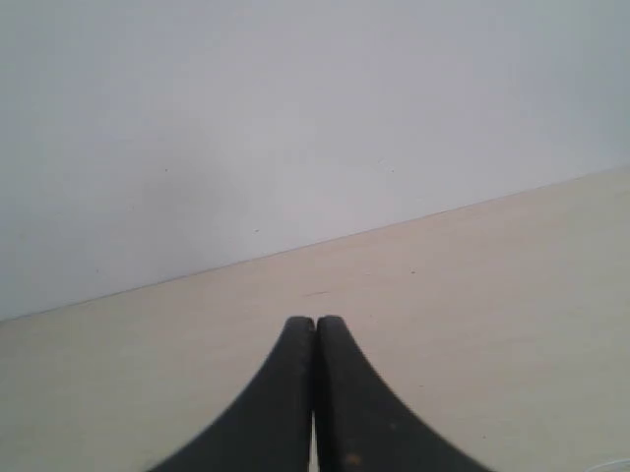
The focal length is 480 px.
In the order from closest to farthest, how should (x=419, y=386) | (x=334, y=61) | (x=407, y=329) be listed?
(x=419, y=386), (x=407, y=329), (x=334, y=61)

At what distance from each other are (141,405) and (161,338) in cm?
10.5

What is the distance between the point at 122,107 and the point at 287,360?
61.1 cm

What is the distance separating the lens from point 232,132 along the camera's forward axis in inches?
25.35

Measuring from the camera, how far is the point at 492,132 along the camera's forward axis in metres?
0.65

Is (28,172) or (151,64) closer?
(151,64)

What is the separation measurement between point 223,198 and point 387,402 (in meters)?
0.62

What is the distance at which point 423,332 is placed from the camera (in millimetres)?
463

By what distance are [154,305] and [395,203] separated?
35.5cm

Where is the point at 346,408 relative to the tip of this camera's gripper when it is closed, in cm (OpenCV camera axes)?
(0.4, -0.3, -4.3)

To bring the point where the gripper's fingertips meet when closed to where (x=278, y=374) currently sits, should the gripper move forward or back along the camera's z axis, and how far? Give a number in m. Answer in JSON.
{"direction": "back", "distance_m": 0.032}

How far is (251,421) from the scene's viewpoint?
73 mm

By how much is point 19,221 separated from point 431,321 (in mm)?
581

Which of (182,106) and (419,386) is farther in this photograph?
(182,106)

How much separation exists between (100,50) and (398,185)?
419 mm

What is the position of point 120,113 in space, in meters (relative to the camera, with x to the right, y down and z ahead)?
(-0.250, -0.134, 0.632)

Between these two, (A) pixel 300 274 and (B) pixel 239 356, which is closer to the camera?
(B) pixel 239 356

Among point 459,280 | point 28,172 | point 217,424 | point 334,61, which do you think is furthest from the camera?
point 28,172

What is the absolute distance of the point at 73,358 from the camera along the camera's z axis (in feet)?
1.85

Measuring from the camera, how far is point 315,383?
9.8 centimetres

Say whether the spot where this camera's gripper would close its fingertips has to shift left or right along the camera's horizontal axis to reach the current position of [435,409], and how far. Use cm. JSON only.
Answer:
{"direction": "right", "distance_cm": 9.3}

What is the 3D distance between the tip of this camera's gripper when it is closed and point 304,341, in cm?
2.2

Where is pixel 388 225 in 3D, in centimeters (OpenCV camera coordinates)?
(10.7, 1.3, 69.4)

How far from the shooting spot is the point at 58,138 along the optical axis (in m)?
0.64

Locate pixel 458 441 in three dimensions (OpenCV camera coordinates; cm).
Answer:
(10.3, 16.0, 34.8)

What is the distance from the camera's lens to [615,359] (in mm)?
384

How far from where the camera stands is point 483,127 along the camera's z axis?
0.65m
